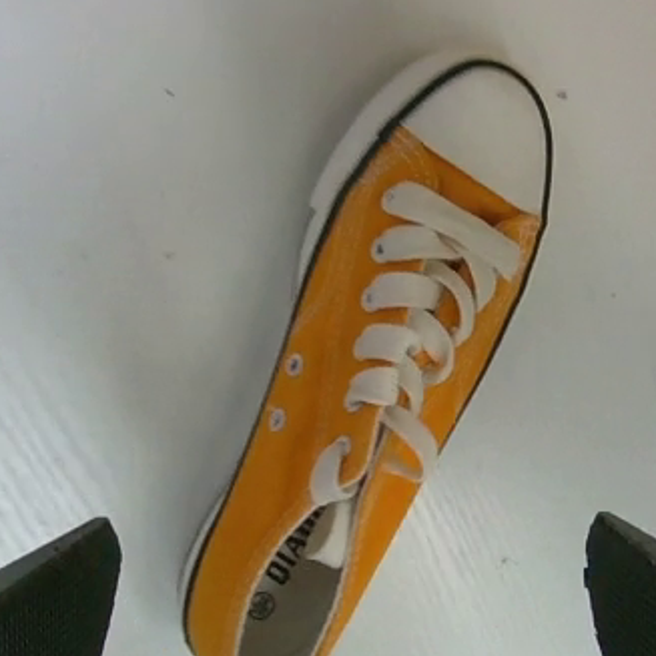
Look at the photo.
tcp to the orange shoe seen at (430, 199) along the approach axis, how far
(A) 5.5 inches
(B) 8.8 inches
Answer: A
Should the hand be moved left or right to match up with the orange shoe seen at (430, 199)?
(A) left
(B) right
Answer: B
